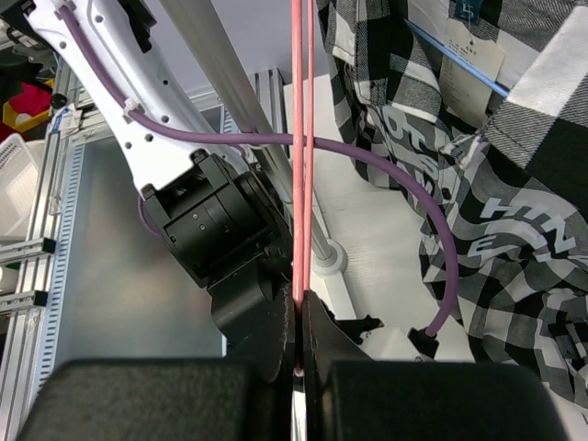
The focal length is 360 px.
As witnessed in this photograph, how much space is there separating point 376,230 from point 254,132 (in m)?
0.361

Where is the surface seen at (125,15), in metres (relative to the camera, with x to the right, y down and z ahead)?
(-0.134, -0.163, 0.276)

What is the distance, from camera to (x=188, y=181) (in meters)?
0.259

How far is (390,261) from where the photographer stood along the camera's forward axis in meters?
0.542

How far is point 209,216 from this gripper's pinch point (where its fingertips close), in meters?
0.120

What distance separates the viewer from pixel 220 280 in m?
0.253

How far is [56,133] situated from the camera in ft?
2.579

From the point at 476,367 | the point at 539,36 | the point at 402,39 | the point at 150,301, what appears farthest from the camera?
the point at 150,301

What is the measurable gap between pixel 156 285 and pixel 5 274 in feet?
0.996

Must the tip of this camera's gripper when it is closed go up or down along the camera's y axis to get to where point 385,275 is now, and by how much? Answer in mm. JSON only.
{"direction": "down", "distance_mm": 56}

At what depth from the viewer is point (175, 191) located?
26.2cm

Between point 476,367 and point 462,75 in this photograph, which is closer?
point 476,367

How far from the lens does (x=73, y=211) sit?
71.7 cm

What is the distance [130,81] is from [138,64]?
1.5cm

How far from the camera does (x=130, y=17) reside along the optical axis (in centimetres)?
28.9

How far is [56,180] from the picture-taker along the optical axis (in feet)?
2.458

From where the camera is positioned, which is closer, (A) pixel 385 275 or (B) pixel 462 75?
(B) pixel 462 75

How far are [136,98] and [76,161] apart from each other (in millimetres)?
604

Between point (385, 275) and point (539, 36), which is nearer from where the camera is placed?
point (539, 36)

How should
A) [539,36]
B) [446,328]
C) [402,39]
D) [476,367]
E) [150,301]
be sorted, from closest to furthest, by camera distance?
1. [476,367]
2. [539,36]
3. [402,39]
4. [446,328]
5. [150,301]

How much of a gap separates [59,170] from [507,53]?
32.75 inches

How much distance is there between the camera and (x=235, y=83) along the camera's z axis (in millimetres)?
206

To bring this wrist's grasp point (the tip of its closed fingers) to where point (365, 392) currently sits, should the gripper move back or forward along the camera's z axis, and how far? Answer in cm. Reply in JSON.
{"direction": "back", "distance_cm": 10.8}

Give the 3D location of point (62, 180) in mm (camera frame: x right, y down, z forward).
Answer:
(-493, -92, 748)

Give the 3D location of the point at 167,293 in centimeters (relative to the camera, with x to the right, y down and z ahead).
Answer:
(-22.4, 11.9, 61.8)

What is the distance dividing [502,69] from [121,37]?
265 mm

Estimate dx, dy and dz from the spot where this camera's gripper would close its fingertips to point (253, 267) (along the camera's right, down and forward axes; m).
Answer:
(-0.029, 0.010, 0.097)
